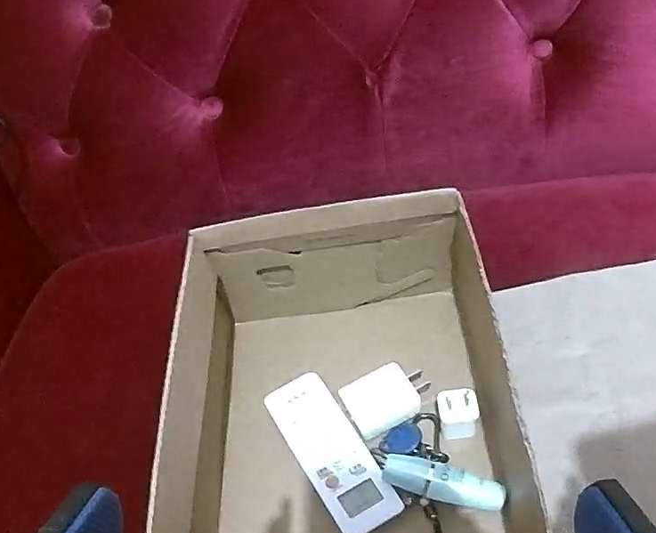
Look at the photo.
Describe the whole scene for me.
An open cardboard box sits on a red velvet-like sofa with a buttoned back. Inside are a white remote, two white plug adapters, a light blue tube-like item and a dark blue round piece with some dark cord or chain. Blue gripper tips show at the lower left and right edges, and a pale sheet lies to the right.

Nearer to camera: the blue key fob located at (402, 440), or pixel (260, 161)?
The blue key fob located at (402, 440).

How far apart, point to point, are the white remote control located at (331, 466) and the cardboard box located at (184, 426)?
Around 11 centimeters.

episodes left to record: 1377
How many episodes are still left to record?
1377 episodes

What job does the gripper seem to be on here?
Probably picking or placing small items in a box

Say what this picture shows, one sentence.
A gripper's view of an open cardboard box on a red tufted sofa, holding a remote, plug adapters and a few other small items.

Out of the larger white charger located at (380, 399) and the pale blue tube located at (442, 480), which is closer in?
The pale blue tube.

Check whether the distance from the camera to the cardboard box located at (184, 426) exceeds 24 centimeters. Reply YES or NO.
YES.

